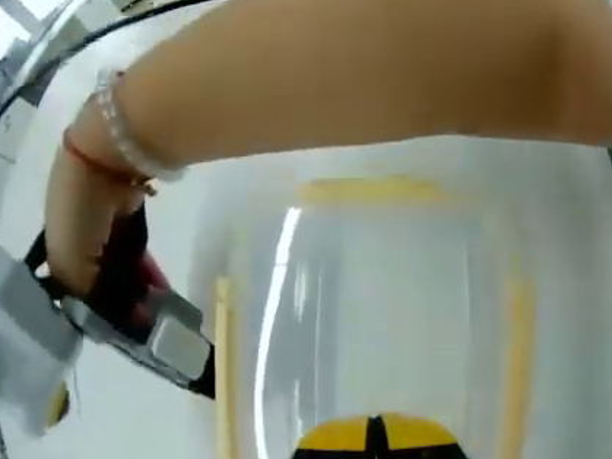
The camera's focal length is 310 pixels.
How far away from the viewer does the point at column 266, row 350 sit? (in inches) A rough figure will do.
8 inches.
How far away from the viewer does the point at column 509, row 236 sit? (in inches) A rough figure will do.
7 inches.
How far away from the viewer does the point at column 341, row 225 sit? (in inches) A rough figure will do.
9 inches.
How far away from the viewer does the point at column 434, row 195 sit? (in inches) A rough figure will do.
8 inches.
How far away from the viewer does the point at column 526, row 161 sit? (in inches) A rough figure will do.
8 inches.
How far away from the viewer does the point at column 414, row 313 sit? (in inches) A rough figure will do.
7 inches.
